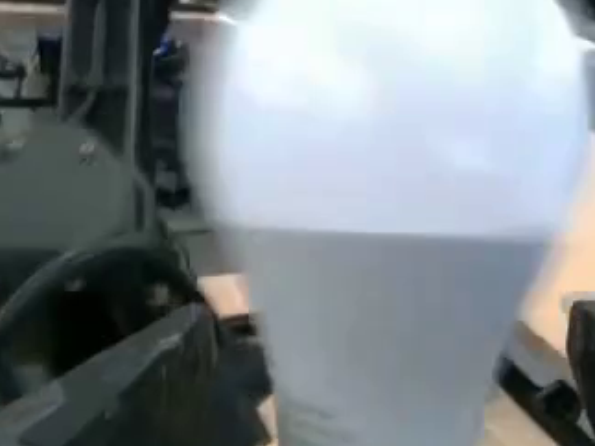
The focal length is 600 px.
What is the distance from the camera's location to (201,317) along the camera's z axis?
0.330 feet

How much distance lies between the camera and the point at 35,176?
18.5 centimetres

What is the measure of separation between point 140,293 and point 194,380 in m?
0.112

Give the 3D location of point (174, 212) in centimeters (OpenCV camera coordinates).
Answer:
(-51.7, -4.2, 255.6)

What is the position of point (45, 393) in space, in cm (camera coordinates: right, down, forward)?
(-3.1, 2.1, 7.5)

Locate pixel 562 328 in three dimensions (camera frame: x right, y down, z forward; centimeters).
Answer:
(29.1, 11.6, 63.3)

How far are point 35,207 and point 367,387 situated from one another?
0.407 feet

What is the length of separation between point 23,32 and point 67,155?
71.05 inches

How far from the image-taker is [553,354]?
0.604 m

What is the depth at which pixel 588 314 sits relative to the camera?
0.318ft

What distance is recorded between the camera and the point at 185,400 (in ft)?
0.299

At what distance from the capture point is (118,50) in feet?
1.099

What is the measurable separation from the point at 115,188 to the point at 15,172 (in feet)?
0.098

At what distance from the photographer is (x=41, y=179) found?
185 millimetres

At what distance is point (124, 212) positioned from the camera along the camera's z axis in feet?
0.603

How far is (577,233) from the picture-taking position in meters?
0.868

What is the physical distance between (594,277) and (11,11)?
1.677 meters
